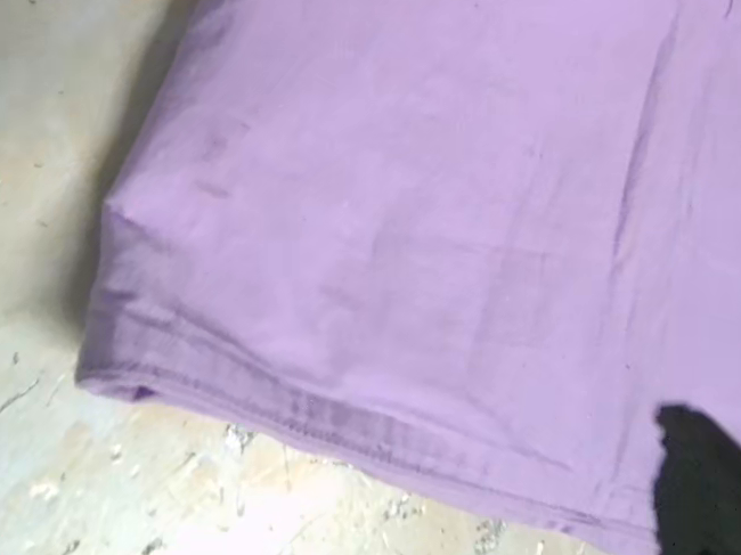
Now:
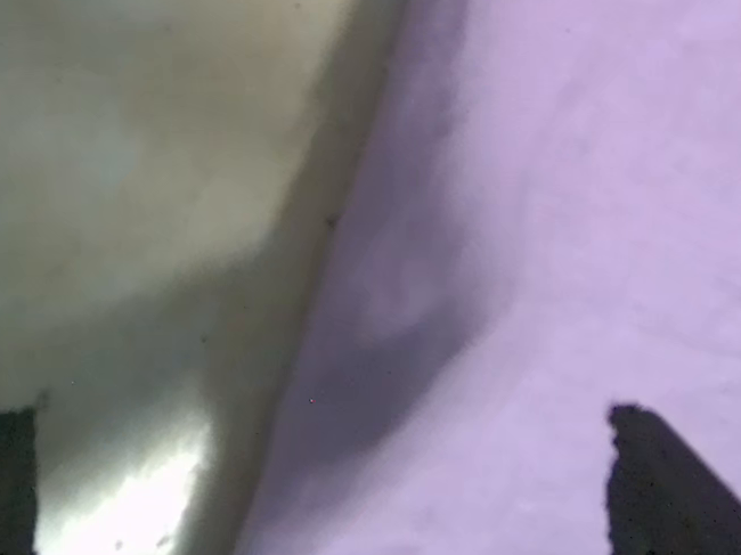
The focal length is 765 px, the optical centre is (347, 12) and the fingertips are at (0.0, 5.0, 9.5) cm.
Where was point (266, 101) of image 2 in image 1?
out of view
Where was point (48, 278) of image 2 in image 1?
out of view
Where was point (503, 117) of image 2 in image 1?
out of view
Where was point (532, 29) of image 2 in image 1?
out of view
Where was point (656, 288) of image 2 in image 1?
[388, 47]
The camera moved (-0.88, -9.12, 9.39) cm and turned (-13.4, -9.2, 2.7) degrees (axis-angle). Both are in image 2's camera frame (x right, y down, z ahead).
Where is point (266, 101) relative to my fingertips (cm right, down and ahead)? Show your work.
Same point in image 1: out of view, so can't triangulate
Depth ≈ 10.7 cm
Right of the camera = (x - centre x) × depth / focal length = (266 - 347) × 10.7 / 765 = -1.1 cm
Down from the camera = (y - centre y) × depth / focal length = (101 - 12) × 10.7 / 765 = 1.2 cm
Offset = (right, down, depth) - fingertips = (-1.1, 1.2, 10.7) - (0.0, 5.0, 9.5) = (-1.1, -3.8, 1.2) cm
Between the fingers? no
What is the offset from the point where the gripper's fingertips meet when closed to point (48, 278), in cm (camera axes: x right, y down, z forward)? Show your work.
Same point in image 1: out of view, so can't triangulate
Depth ≈ 9.7 cm
Right of the camera ≈ -3.8 cm
Down from the camera ≈ 3.2 cm
Offset = (right, down, depth) - fingertips = (-3.8, 3.2, 9.7) - (0.0, 5.0, 9.5) = (-3.8, -1.8, 0.2) cm
Between the fingers? maybe
